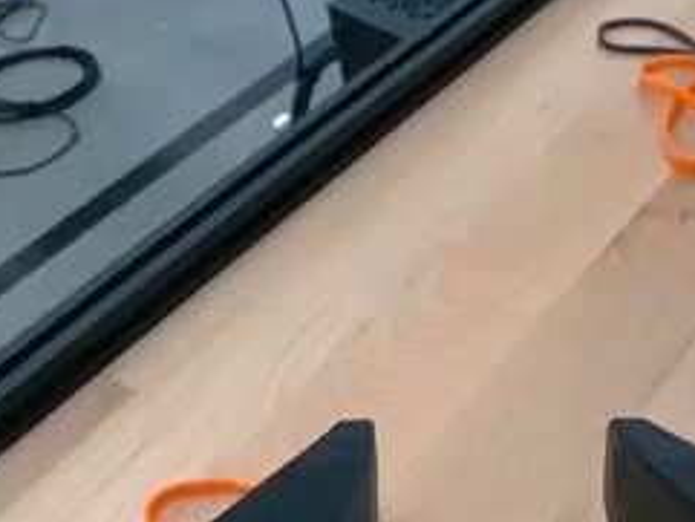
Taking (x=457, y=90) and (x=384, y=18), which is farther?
(x=384, y=18)

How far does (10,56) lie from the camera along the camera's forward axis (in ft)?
7.50

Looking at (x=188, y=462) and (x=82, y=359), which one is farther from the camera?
(x=82, y=359)

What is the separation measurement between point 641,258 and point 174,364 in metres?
0.17

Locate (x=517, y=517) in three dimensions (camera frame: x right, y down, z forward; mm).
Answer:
(49, 74, 264)

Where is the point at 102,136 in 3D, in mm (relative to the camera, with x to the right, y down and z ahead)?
(-502, -254, 1983)

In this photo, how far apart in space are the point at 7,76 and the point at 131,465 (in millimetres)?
2101

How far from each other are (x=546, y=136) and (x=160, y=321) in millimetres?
172

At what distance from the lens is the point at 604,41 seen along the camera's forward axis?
42.1cm

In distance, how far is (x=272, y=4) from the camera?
7.385 ft

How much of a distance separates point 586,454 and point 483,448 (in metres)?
0.03

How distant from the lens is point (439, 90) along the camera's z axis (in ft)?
1.37

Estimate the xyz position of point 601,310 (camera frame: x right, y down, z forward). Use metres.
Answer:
(0.087, 0.017, 0.314)

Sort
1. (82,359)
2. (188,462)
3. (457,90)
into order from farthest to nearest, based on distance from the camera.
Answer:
(457,90) → (82,359) → (188,462)

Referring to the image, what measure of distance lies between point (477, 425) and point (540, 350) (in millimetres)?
36

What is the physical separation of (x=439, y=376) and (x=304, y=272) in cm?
7.3

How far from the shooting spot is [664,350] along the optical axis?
297mm

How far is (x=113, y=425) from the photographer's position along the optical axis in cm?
31.6

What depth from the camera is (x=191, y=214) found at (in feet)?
1.17

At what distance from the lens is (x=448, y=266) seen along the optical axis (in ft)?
1.12

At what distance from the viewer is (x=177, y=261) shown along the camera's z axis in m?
0.34

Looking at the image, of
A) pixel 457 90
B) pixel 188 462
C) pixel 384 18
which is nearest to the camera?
pixel 188 462
